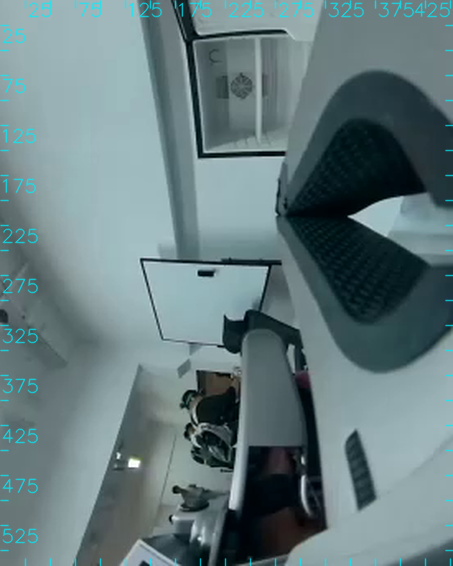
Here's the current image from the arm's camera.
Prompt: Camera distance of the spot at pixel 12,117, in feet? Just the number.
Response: 3.0

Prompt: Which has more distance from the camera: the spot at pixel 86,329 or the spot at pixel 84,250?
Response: spot at pixel 86,329

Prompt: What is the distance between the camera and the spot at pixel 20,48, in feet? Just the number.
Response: 2.0

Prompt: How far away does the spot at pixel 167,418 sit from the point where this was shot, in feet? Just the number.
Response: 16.9

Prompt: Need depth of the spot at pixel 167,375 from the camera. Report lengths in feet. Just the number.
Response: 11.6

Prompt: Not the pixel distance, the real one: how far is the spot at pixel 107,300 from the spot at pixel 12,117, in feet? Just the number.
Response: 6.3

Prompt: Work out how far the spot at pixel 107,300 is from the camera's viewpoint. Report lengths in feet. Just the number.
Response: 7.9

